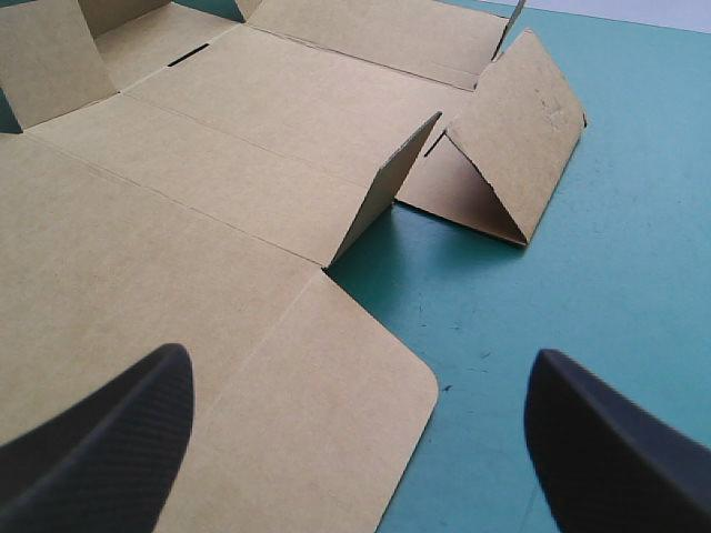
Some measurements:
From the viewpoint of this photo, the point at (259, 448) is 10.6 in away.
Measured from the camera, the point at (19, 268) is 13.3 in away.
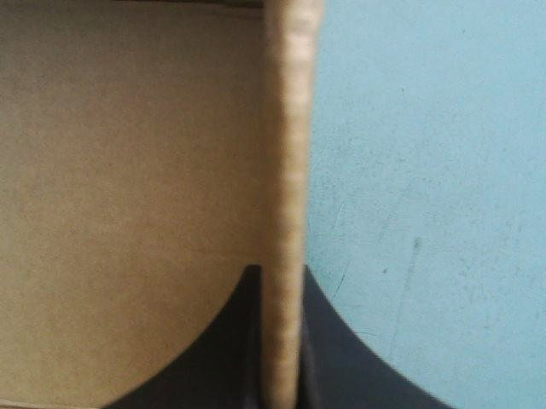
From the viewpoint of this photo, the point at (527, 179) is 14.9 in away.
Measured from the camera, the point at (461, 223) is 14.6 in away.
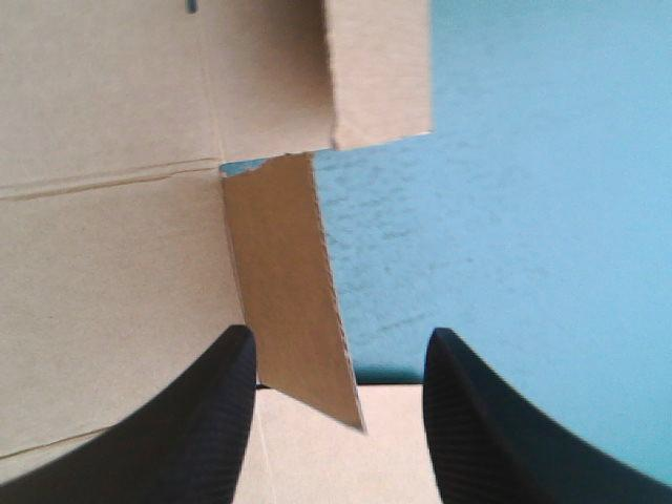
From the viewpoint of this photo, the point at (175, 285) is 9.0 in away.
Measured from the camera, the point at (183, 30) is 8.4 in away.
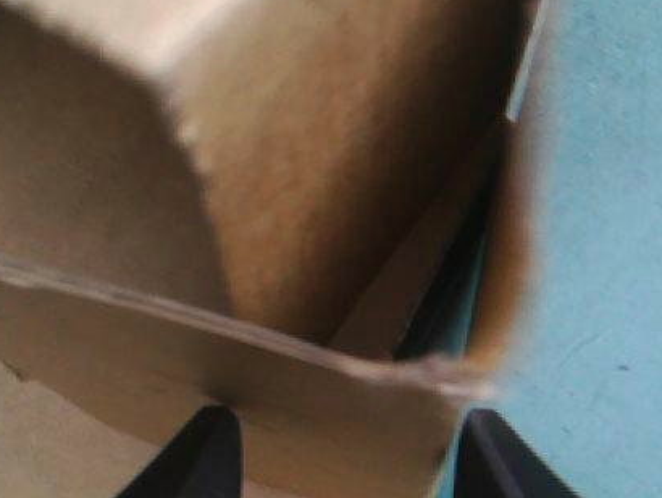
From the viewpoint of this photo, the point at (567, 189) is 10.6 in away.
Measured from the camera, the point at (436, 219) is 10.6 in away.
